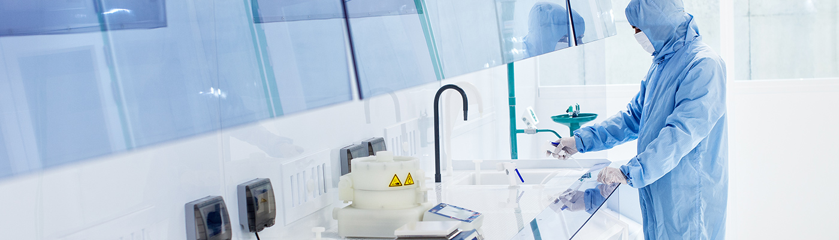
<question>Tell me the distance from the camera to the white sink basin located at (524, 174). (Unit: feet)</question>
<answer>11 feet.</answer>
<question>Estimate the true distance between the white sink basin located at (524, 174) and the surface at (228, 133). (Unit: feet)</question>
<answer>6 feet.</answer>
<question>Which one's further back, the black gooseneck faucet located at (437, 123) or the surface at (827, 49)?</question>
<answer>The surface at (827, 49).</answer>
